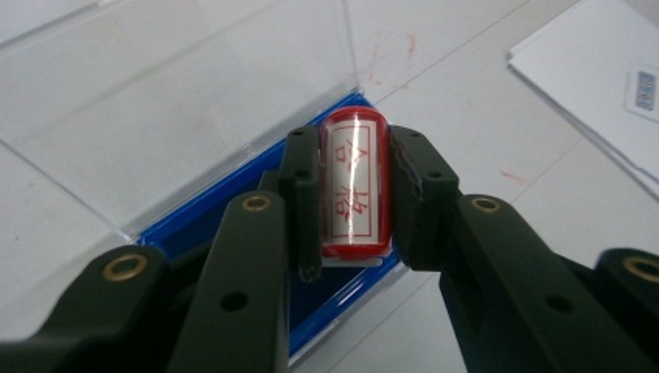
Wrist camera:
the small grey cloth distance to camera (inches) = Not in frame
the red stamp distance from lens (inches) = 4.1
